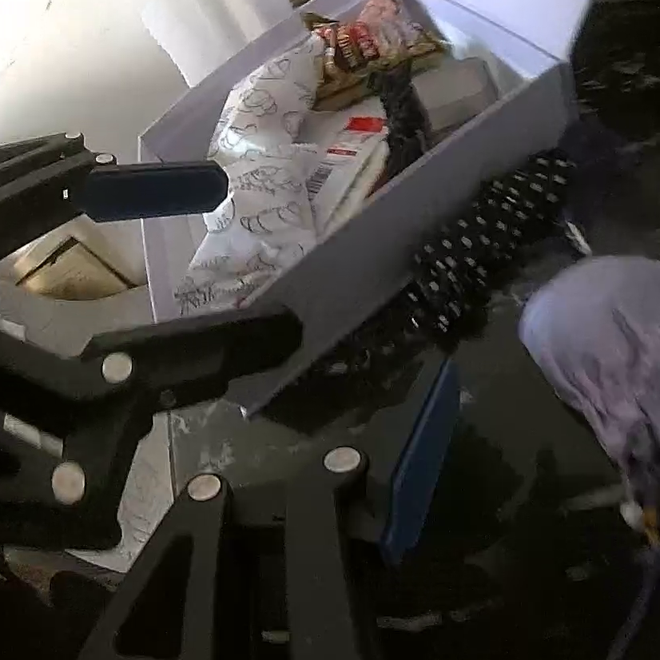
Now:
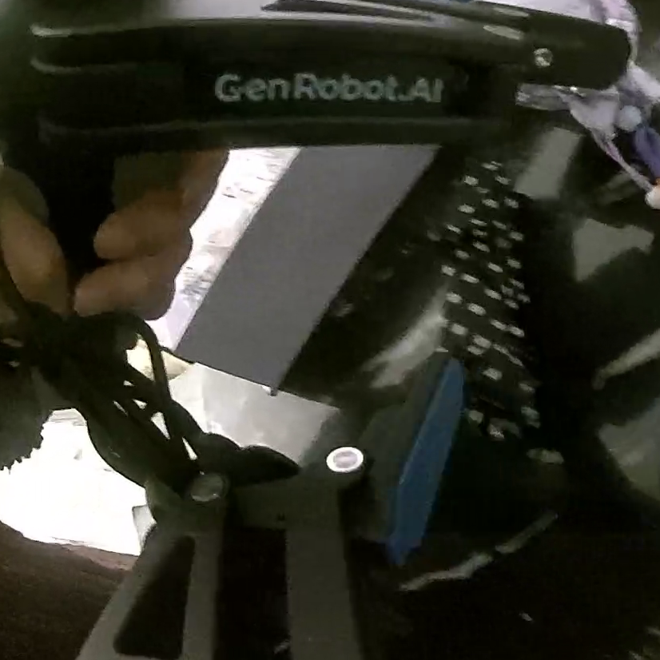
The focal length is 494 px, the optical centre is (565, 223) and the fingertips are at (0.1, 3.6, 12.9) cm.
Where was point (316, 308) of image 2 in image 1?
[312, 355]
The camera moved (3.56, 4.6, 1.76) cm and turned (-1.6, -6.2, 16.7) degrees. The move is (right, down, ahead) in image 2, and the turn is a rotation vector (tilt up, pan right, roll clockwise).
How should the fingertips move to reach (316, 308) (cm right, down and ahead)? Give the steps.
Same point in image 1: (312, 355)
Lens distortion: significant, but it mostly cancels in the depth
Corrected for the turn = (312, 355) rotated by (1.6, 6.2, -16.7) degrees = (421, 391)
Shift in x = 421 - 316 = 105 px
Pixels from centre = 421 - 565 = -144 px
Depth = (focal length × move right - pixels from centre × move ahead) / shift = (494 × 3.56 - (-144) × 1.76) / 105 = (1758.64 - (-253.44)) / 105 = 2012.08 / 105 = 19.2 cm
Right of the camera ≈ -10.8 cm
Down from the camera ≈ 3.6 cm
Offset = (right, down, depth) - fingertips = (-10.8, 3.6, 19.2) - (0.1, 3.6, 12.9) = (-10.9, 0.0, 6.3) cm
Between the fingers? no
